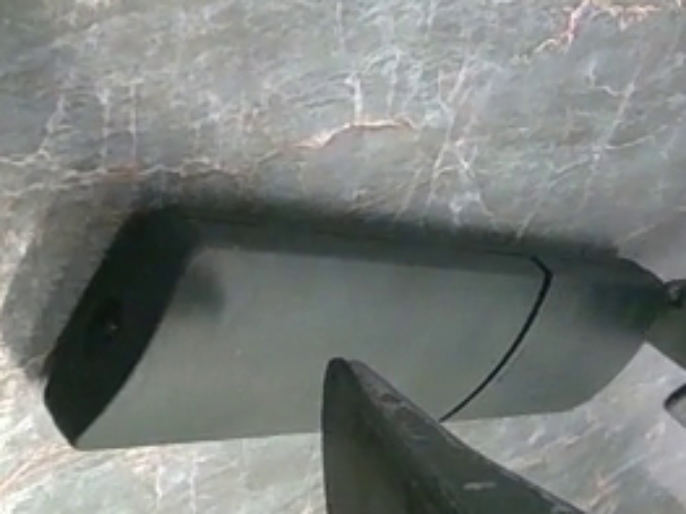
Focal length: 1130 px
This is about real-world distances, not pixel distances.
The distance of the point at (366, 502) from the point at (129, 254) is about 5.0 cm.
Taking depth into account, the point at (543, 61) and the point at (606, 413) are 16.8 cm apart.
Judging by eye, the point at (129, 254) is 15.0 cm from the camera.
The estimated distance from the point at (447, 491) to the point at (509, 335) is 12.1 cm.
Looking at the point at (447, 491) and the point at (543, 61), what sits nearer the lens is the point at (447, 491).
Ranking the point at (509, 335) and the point at (103, 6) by depth, the farther comes out as the point at (509, 335).
In this image, the depth of the point at (606, 413) is roughly 33.3 cm.
The estimated depth of the point at (366, 502) from the camera is 12.0 cm.
